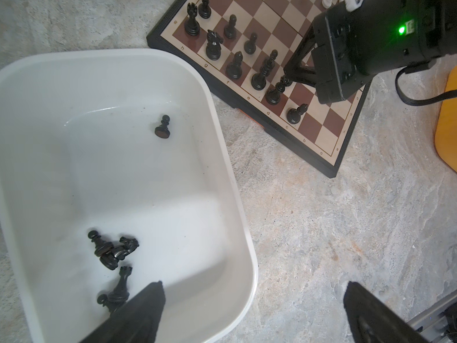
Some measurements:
[request] Would telling the robot to swing its gripper leftward in the camera frame send it away from it or toward it, with respect to the black pawn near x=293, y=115?
[reply] away from it
[request] If the gripper swept sideways toward the black pawn, which of its sides, right or left, would the gripper reach first, as seen from the camera?
[reply] left
